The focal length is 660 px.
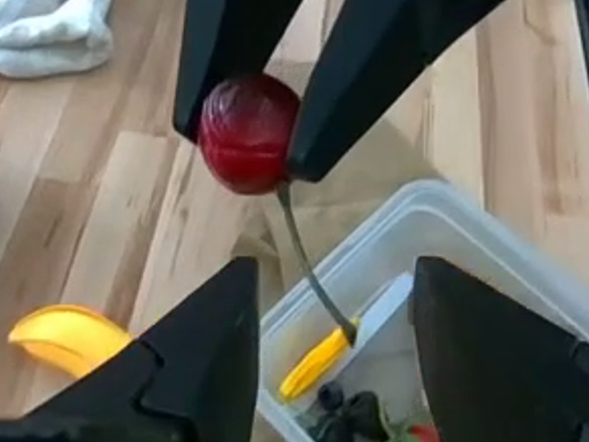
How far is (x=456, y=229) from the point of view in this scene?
39.1 cm

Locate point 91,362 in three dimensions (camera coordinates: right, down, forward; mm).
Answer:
(-109, 75, 355)

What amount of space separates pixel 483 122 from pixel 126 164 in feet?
0.901

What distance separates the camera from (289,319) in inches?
13.37

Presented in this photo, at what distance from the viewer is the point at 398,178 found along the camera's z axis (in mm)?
467

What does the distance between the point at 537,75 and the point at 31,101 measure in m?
0.406

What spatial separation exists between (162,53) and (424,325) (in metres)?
0.452

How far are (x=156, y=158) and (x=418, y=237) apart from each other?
190 millimetres

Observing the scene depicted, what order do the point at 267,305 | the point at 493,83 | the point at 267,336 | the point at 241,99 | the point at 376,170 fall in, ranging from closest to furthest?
the point at 241,99 → the point at 267,336 → the point at 267,305 → the point at 376,170 → the point at 493,83

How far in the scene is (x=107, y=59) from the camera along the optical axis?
49.2 centimetres

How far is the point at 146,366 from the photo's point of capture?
0.225 feet

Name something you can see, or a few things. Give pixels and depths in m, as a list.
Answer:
- small red round fruit (251,130): 0.119 m
- yellow banana (69,338): 0.359 m

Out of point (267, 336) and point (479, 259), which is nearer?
point (267, 336)

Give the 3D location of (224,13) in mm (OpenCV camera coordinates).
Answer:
(-13, -40, 123)

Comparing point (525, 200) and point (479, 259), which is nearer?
point (479, 259)

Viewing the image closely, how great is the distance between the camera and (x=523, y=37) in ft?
1.861

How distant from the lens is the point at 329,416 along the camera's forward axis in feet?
1.192

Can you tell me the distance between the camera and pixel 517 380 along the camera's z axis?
7.1 centimetres
